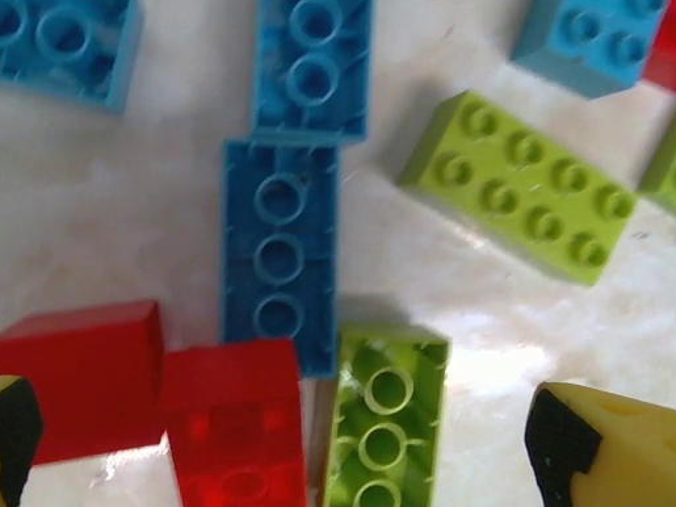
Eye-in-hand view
### Which way, up or down in the image, would the upturned lime brick located at (382, 423) have to slide to end up at the small light-blue brick located at (590, 20)?
Options: down | up
up

### For lining up with the small light-blue brick located at (590, 20), which lateral direction is correct for the gripper?
Options: right | left
right

### Left or right: which way does the small light-blue brick located at (590, 20) travel to reach the upturned lime brick located at (382, 423) in this shot?
Options: right | left
left

### Lateral alignment with the red brick located at (231, 423): which direction should the gripper move?
Options: left | right
left

### Should the red brick located at (231, 423) go down or up in the frame in order to reach the small light-blue brick located at (590, 20)?
Options: down | up
up

